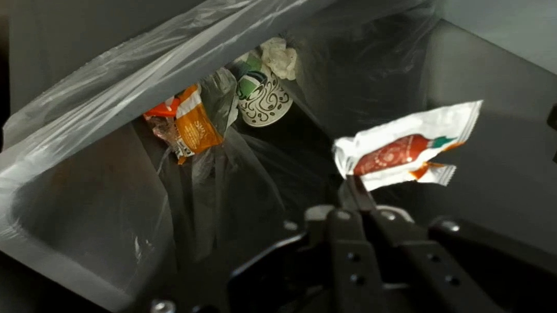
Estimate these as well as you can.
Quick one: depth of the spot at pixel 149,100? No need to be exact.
Approximately 0.25 m.
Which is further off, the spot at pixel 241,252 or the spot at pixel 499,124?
the spot at pixel 499,124
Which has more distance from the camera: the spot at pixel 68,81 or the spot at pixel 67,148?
The spot at pixel 68,81 is farther.
